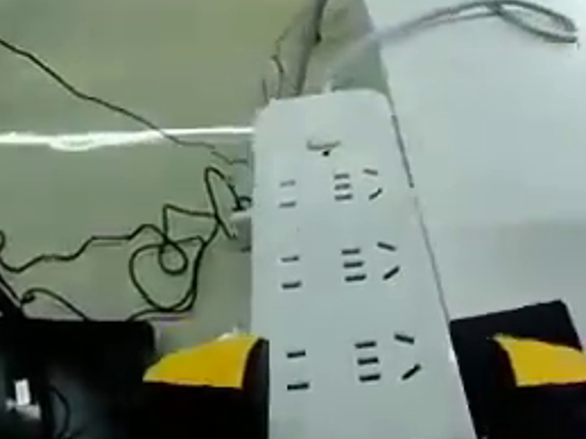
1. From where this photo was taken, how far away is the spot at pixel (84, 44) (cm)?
175.9 centimeters from the camera.
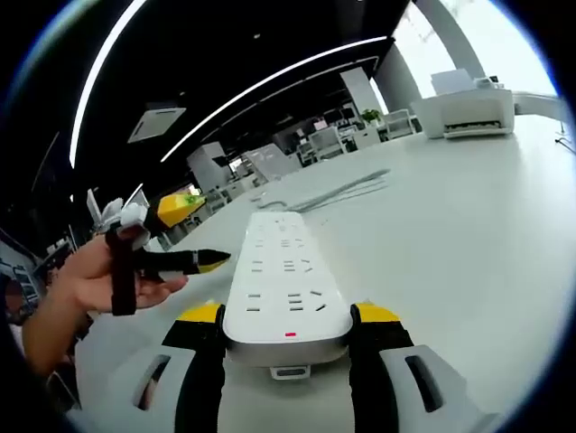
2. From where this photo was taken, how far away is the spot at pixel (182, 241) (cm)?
63.6 centimeters from the camera.
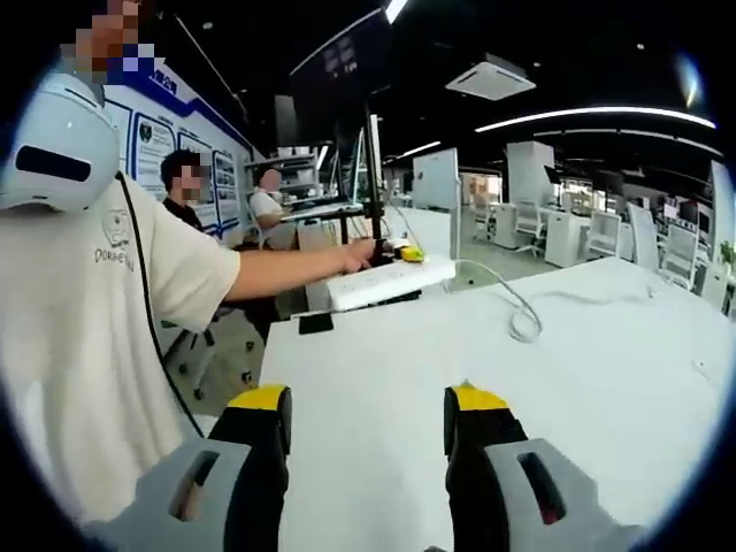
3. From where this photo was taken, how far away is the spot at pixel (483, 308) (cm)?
35.0 centimeters from the camera.
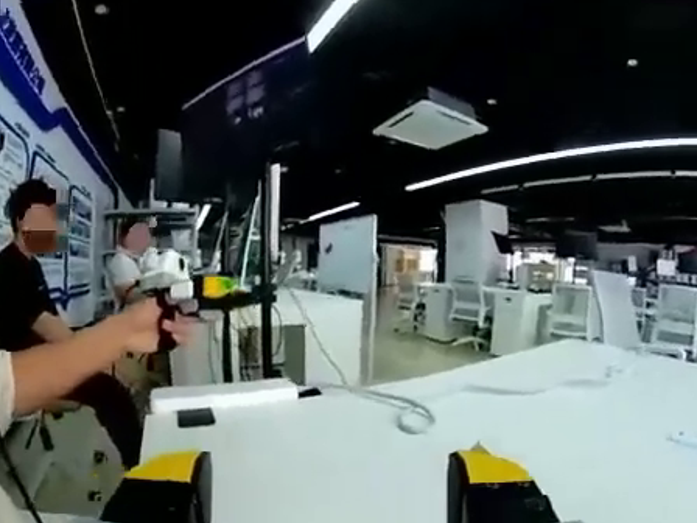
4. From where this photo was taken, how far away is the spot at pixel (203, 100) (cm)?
99.6 centimeters from the camera.
